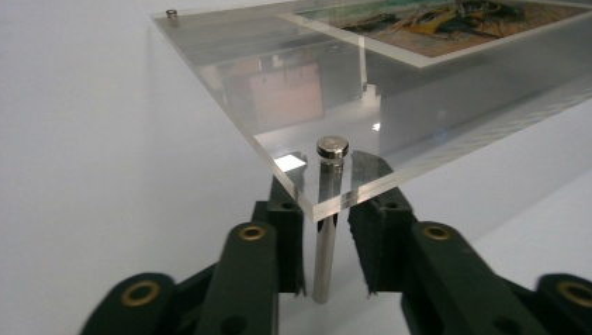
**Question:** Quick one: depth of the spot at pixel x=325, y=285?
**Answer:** 11.1cm

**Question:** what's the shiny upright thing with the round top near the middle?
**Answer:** a metal post

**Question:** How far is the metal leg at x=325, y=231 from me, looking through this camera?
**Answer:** 8.7cm

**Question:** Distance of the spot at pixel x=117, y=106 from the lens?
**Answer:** 17.6cm

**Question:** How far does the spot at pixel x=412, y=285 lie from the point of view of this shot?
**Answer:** 7.2cm

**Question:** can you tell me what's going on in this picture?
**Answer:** a black gripper has its two jaws on either side of a metal post at the corner of a clear panel with a colorful picture on it, against a plain white surface.

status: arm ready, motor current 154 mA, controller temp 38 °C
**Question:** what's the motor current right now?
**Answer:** 154 mA

